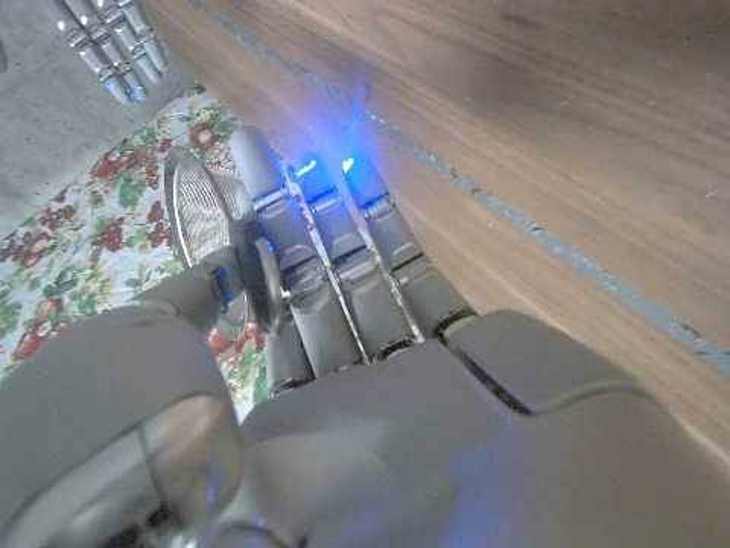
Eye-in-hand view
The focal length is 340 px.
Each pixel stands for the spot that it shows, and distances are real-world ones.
Between the spot at (344, 101) and the spot at (128, 163), what's the distance? No need to be exact.
About 70 centimeters, straight-line.
Between the spot at (672, 99) and the spot at (612, 347), what's the distance? No need to be exact.
About 21 centimeters, straight-line.
Between the spot at (332, 151) and the spot at (136, 232), what's the distance? No need to be exact.
About 49 centimeters, straight-line.
